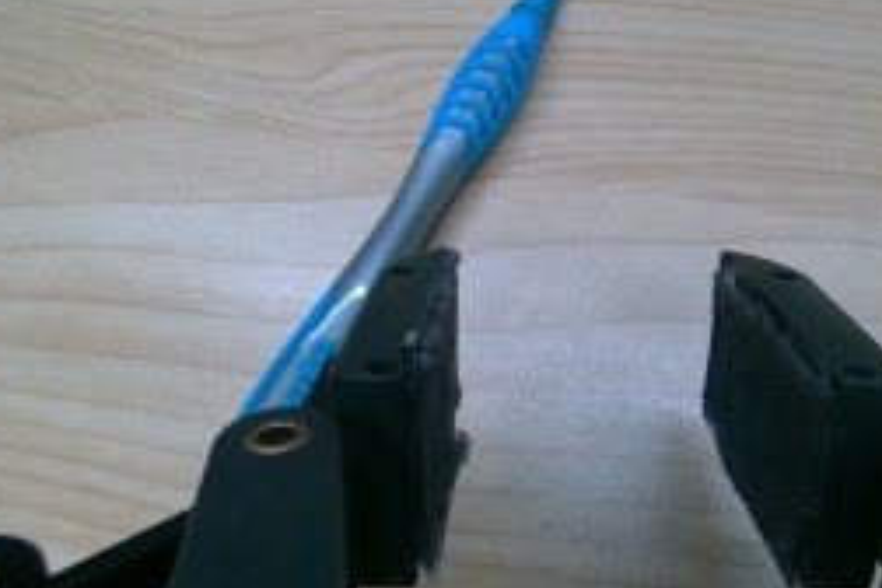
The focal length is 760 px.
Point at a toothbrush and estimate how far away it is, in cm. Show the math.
Location: (491, 78)
Opposite edges: (429, 134), (476, 164)
Size in pixels = √((476 − 429)² + (164 − 134)²) = 56 px
Actual size ≈ 1.0 cm
Depth = focal length × actual size / size in pixels = 760 × 1.0 / 56 = 13.6 cm
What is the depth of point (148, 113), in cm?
16.0
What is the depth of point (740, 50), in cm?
16.1
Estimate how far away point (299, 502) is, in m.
0.062
